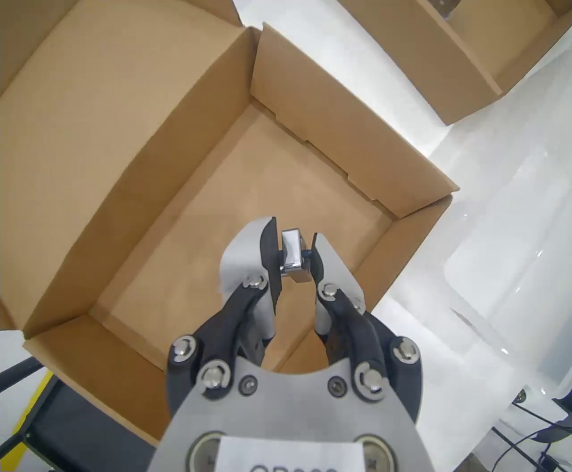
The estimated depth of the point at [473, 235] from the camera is 24.5 cm.
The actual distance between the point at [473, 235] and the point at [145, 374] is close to 38.4 cm.
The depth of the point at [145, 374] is 19.2 cm.
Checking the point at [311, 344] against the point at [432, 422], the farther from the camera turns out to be the point at [432, 422].
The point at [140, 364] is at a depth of 19.6 cm.
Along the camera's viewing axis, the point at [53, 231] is 15.3 cm out.
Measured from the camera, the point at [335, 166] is 23.1 cm away.
